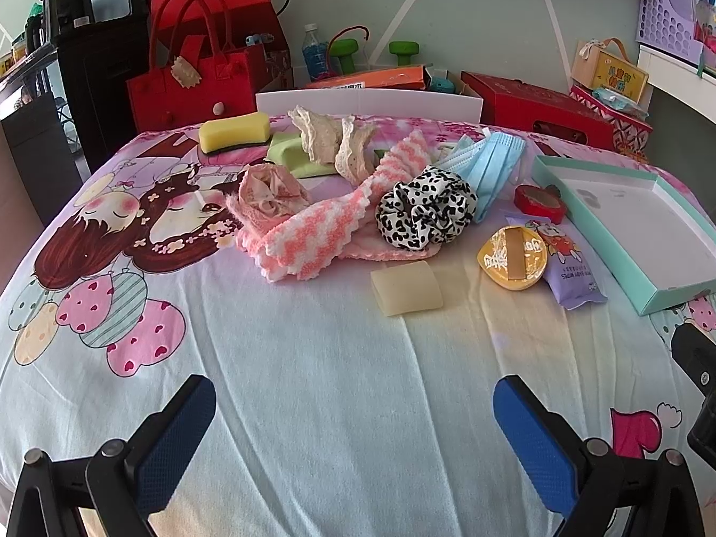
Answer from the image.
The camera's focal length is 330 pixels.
<question>In a y-up frame laid over the photo, is the y component of the offset vector from the beige foam block located at (x=403, y=289) toward the blue face mask located at (x=486, y=163) negative or positive?</question>
<answer>positive</answer>
<question>With +z pointing forward from the camera, does the yellow sponge located at (x=228, y=132) have the lesser z coordinate compared with the blue face mask located at (x=486, y=163)?</question>
<answer>no</answer>
<question>If the yellow sponge located at (x=228, y=132) slid steadily rightward across the picture while the blue face mask located at (x=486, y=163) stayed put, would their side-to-side gap shrink at first?</question>
<answer>yes</answer>
<question>In a horizontally flipped copy of this photo, which side of the yellow sponge located at (x=228, y=132) would the beige foam block located at (x=403, y=289) be on: left or right?</question>
<answer>left</answer>
